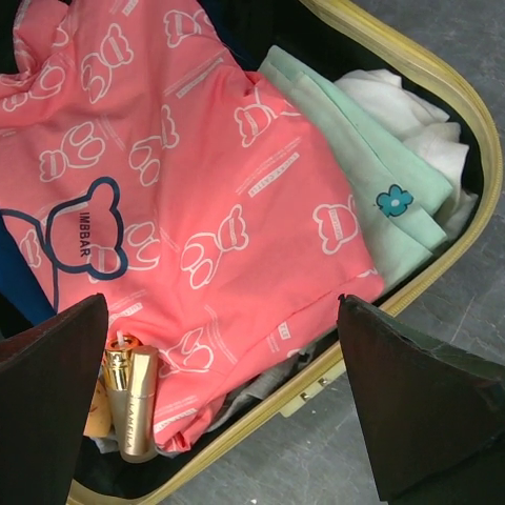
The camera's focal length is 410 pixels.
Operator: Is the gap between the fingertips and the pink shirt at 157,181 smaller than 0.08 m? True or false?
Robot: False
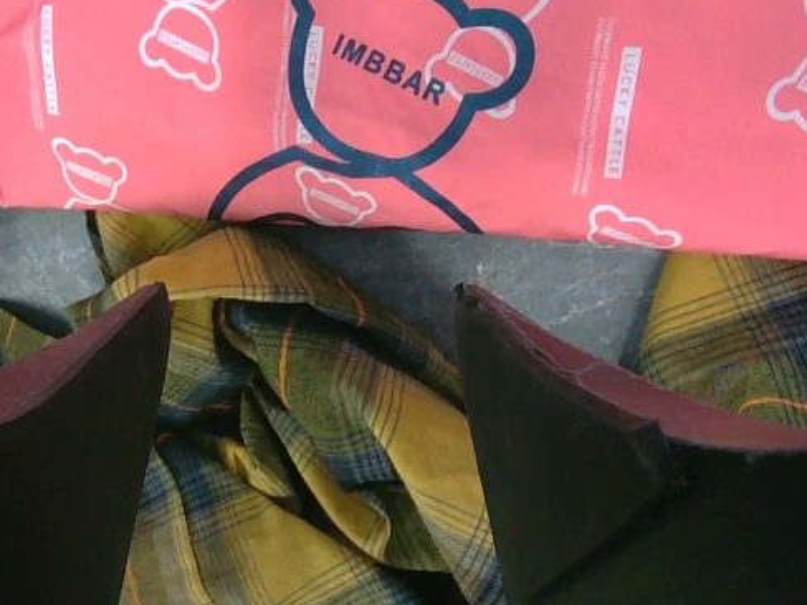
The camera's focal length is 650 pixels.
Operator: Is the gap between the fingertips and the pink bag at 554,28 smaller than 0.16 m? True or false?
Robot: True
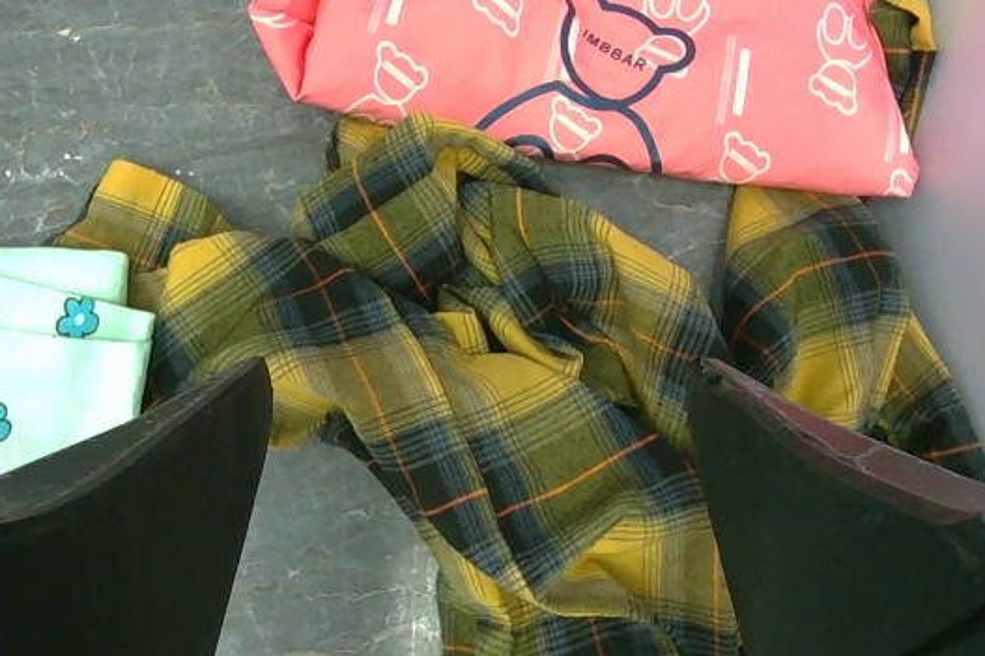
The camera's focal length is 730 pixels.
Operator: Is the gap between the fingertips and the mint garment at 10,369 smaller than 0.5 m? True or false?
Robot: True
